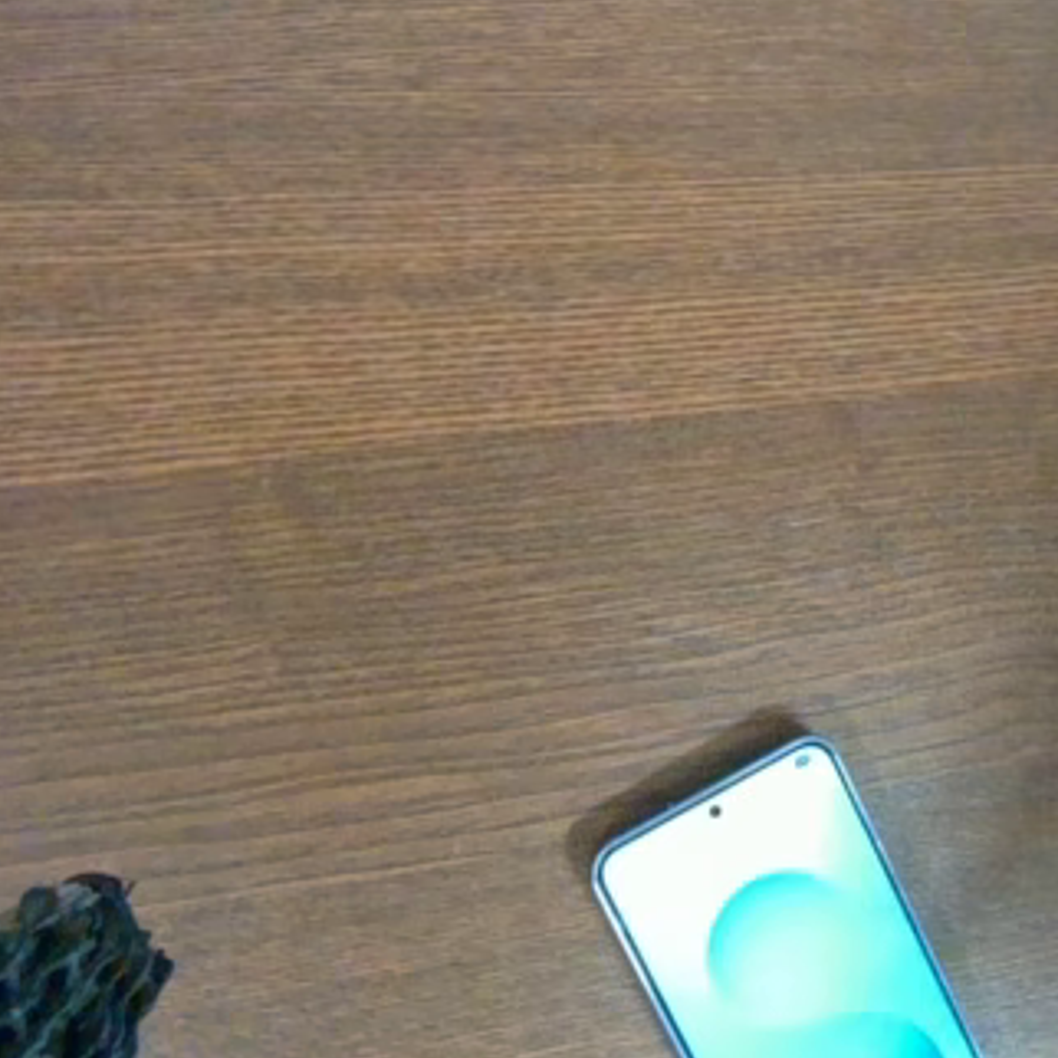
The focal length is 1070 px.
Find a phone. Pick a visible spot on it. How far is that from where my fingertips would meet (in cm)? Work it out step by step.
Where the fingertips would meet: pixel (643, 931), depth ≈ 9.5 cm
Phone: pixel (750, 892), depth ≈ 27.1 cm
Forward = object depth − fingertip depth = 27.1 − 9.5 = 17.6 cm
Right of the fingertips ≈ 2.6 cm
Down from the fingertips ≈ 5.2 cm
Distance = √(forward² + right² + down²) = √(17.6² + 2.6² + 5.2²) = 18.5 cm
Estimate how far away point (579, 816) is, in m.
0.27
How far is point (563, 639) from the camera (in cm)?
27.0
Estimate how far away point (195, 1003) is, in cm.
25.2
